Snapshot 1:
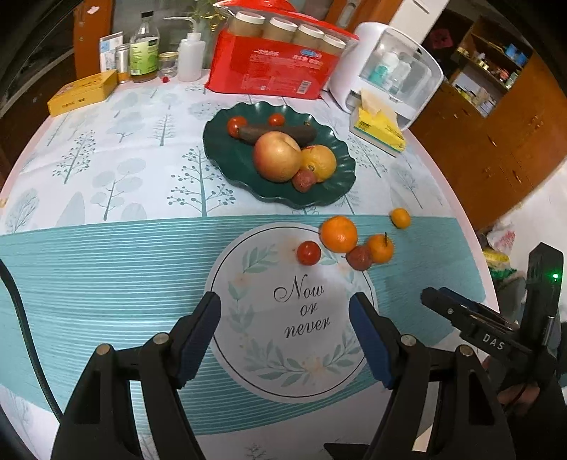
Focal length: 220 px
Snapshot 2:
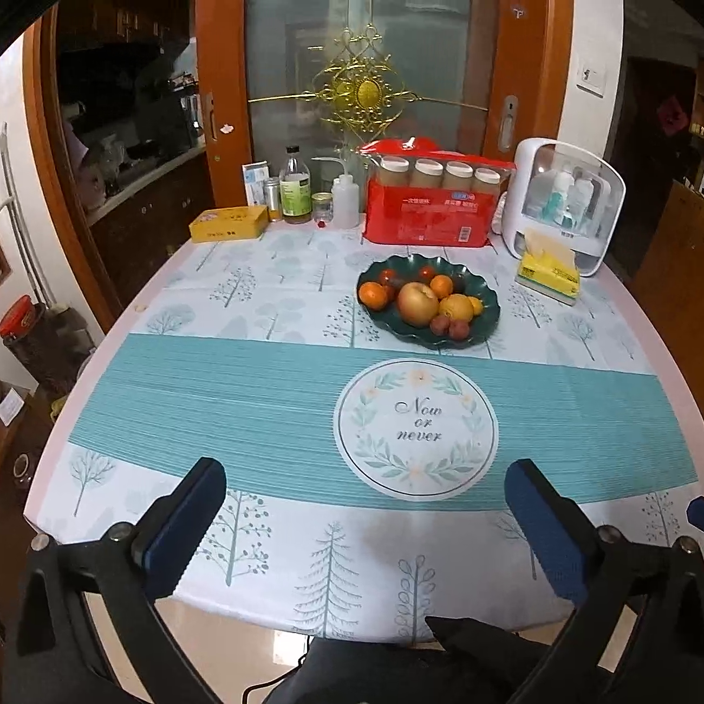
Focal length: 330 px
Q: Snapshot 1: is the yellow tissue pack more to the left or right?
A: Right
